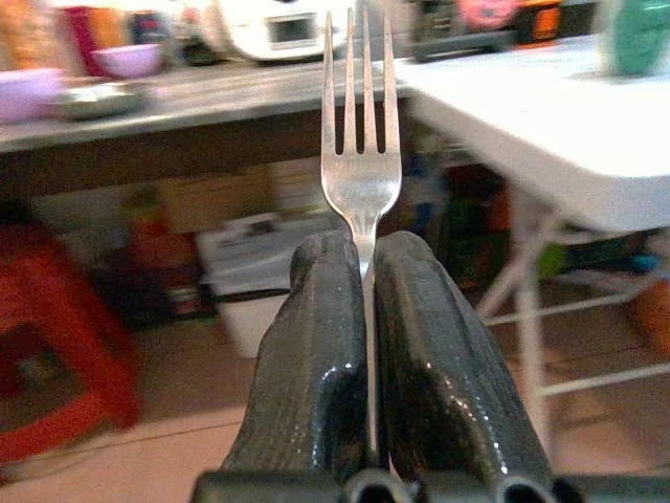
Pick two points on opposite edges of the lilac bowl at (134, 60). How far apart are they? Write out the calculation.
Actual span ≈ 13.4 cm
Edge pixels: (101, 65), (161, 57)
Apparent span = √((161 − 101)² + (65 − 57)²) = 61 px
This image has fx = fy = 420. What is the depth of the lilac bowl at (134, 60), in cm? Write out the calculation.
Depth = focal length × actual span ÷ apparent span = 420 × 13.4 ÷ 61 = 92.3 cm
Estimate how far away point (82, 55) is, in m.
1.05
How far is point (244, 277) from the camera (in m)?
1.02
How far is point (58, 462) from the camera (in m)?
0.93
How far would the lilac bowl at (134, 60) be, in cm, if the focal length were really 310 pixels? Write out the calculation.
Depth = focal length × actual span ÷ apparent span = 310 × 13.4 ÷ 61 = 68.1 cm
